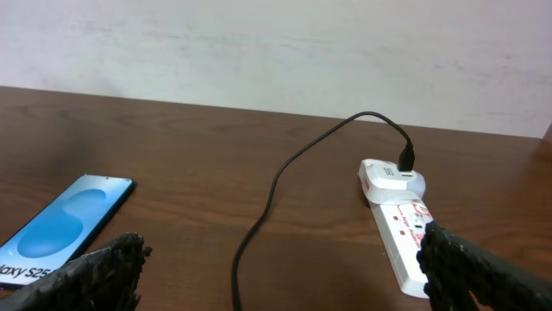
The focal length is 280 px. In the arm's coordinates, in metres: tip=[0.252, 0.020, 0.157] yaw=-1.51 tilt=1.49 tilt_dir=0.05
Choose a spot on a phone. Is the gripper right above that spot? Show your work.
Phone: at (54, 238)
Going straight down, the gripper lands: below the image
Error right in the image ≈ -0.212 m
Error up in the image ≈ 0.136 m
Image right, in the arm's axes = (cos(yaw), sin(yaw)) = (cos(-1.51), sin(-1.51)) = (0.061, -0.998)
Image up, in the arm's axes = (-sin(yaw), cos(yaw)) = (0.998, 0.061)
Move = error right * image right + error up * image up = -0.212 * (0.061, -0.998) + 0.136 * (0.998, 0.061) = (0.123, 0.220) m
Target = tip + move = (0.252, 0.020) + (0.123, 0.220) = (0.375, 0.240) m
Distance to move = sqrt(0.123^2 + 0.220^2) = 0.252 m
Lined up (within 0.02 m)? 0.252 >= 0.02, so no
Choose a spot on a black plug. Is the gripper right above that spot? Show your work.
Black plug: at (407, 156)
Going straight down, the gripper lands: below the image
Error right in the image ≈ 0.180 m
Error up in the image ≈ 0.252 m
Image right, in the arm's axes = (cos(yaw), sin(yaw)) = (cos(-1.51), sin(-1.51)) = (0.061, -0.998)
Image up, in the arm's axes = (-sin(yaw), cos(yaw)) = (0.998, 0.061)
Move = error right * image right + error up * image up = 0.180 * (0.061, -0.998) + 0.252 * (0.998, 0.061) = (0.262, -0.164) m
Target = tip + move = (0.252, 0.020) + (0.262, -0.164) = (0.514, -0.144) m
Distance to move = sqrt(0.262^2 + (-0.164)^2) = 0.309 m
Lined up (within 0.02 m)? 0.309 >= 0.02, so no
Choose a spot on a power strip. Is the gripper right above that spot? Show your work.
Power strip: at (393, 188)
Going straight down, the gripper lands: below the image
Error right in the image ≈ 0.153 m
Error up in the image ≈ 0.211 m
Image right, in the arm's axes = (cos(yaw), sin(yaw)) = (cos(-1.51), sin(-1.51)) = (0.061, -0.998)
Image up, in the arm's axes = (-sin(yaw), cos(yaw)) = (0.998, 0.061)
Move = error right * image right + error up * image up = 0.153 * (0.061, -0.998) + 0.211 * (0.998, 0.061) = (0.220, -0.140) m
Target = tip + move = (0.252, 0.020) + (0.220, -0.140) = (0.472, -0.120) m
Distance to move = sqrt(0.220^2 + (-0.140)^2) = 0.261 m
Lined up (within 0.02 m)? 0.261 >= 0.02, so no
